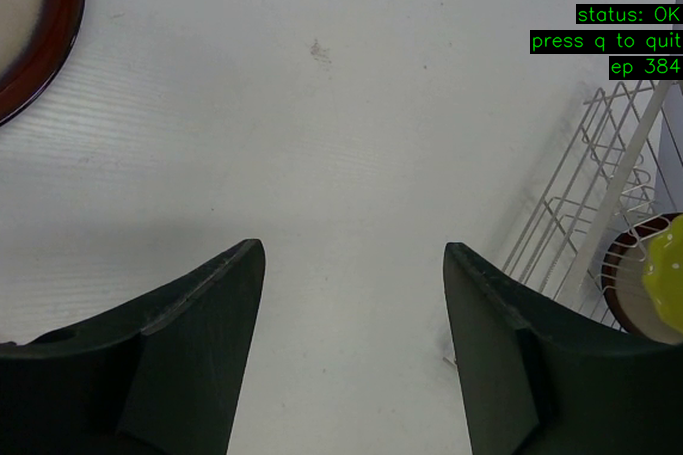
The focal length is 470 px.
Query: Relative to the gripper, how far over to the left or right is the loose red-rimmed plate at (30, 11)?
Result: 0.166 meters to the left
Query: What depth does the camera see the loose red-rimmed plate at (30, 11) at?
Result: Approx. 0.231 meters
